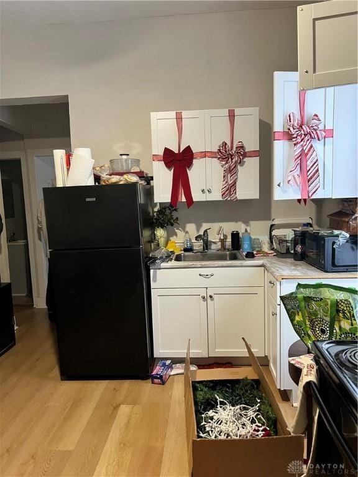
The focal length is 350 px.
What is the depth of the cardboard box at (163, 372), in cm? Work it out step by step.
Edges: (167, 359), (155, 384)
Real size across the line of sight ≈ 21.0 cm
Apparent size = √((167 − 155)² + (384 − 359)²) = 28 px
Depth = focal length × real size ÷ apparent size = 350 × 21.0 ÷ 28 = 262.5 cm
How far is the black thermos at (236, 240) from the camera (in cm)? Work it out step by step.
Edges: (235, 230), (235, 251)
Real size across the line of sight ≈ 17.8 cm
Apparent size = 251 − 230 = 21 px
Depth = focal length × real size ÷ apparent size = 350 × 17.8 ÷ 21 = 296.7 cm
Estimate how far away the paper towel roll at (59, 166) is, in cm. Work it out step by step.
Edges: (59, 149), (62, 186)
Real size across the line of sight ≈ 28.1 cm
Apparent size = √((62 − 59)² + (186 − 149)²) = 37 px
Depth = focal length × real size ÷ apparent size = 350 × 28.1 ÷ 37 = 265.8 cm
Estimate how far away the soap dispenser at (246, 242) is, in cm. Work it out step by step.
Edges: (245, 228), (246, 253)
Real size across the line of sight ≈ 21.3 cm
Apparent size = √((246 − 245)² + (253 − 228)²) = 25 px
Depth = focal length × real size ÷ apparent size = 350 × 21.3 ÷ 25 = 298.2 cm
